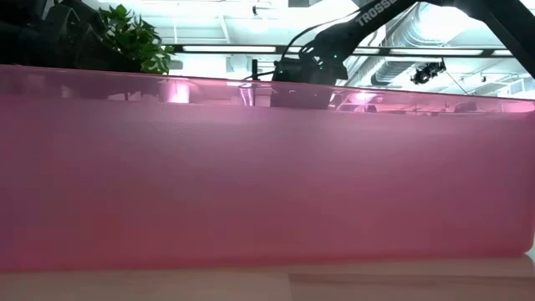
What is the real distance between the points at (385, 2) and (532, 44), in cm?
23.2
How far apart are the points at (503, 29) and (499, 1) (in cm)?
4.5
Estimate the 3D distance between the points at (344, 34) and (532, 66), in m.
0.290
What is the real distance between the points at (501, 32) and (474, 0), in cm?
6.6
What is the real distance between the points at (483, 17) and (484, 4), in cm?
3.1
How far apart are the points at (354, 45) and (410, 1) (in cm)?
11.9
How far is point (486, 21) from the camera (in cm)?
45.0
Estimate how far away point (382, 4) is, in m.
0.504
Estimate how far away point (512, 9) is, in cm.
41.4
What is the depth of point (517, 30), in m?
0.409
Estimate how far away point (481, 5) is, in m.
0.434
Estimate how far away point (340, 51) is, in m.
0.539
